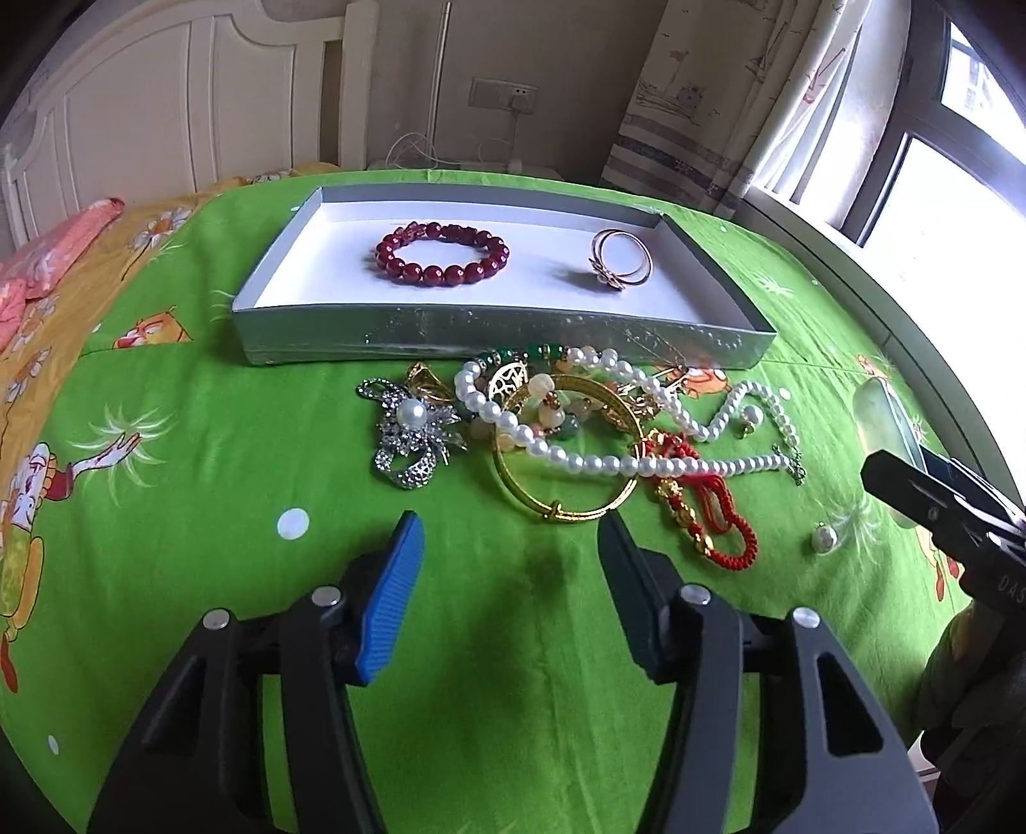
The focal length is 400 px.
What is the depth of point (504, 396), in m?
0.153
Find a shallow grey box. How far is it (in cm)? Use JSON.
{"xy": [301, 276], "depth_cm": 20.3}
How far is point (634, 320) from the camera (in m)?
0.175
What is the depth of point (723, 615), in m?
0.067
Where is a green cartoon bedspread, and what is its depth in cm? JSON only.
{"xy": [183, 482], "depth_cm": 11.8}
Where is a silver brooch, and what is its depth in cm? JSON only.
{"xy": [411, 426], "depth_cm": 14.4}
